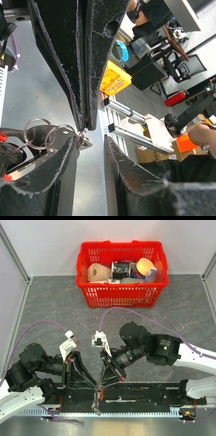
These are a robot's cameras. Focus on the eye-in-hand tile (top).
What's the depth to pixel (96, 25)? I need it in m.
0.105 m.
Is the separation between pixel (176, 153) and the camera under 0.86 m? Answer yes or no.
No.
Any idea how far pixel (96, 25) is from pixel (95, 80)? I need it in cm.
3.4 cm.
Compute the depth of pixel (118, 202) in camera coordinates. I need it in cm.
6.7 cm.
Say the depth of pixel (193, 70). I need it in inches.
152.8 in.
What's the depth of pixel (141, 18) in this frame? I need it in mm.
1407 mm.
